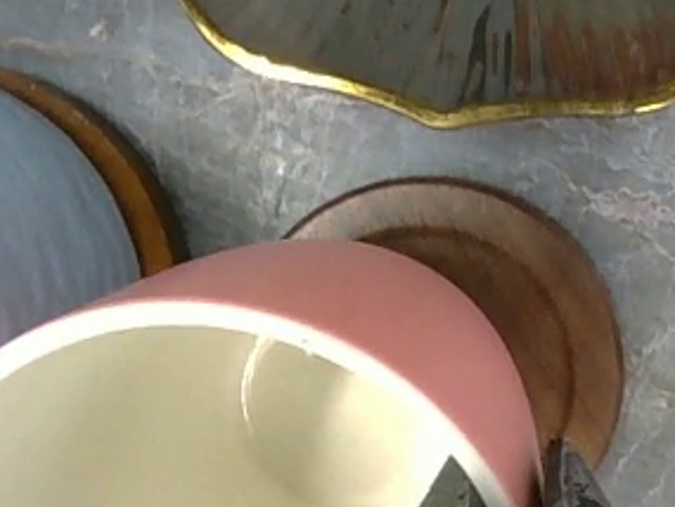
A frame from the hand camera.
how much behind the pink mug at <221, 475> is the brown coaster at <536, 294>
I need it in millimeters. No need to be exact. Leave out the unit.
41

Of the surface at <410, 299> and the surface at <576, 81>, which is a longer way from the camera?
surface at <576, 81>

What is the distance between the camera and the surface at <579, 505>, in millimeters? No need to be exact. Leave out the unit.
113

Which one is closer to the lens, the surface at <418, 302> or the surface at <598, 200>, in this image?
surface at <418, 302>

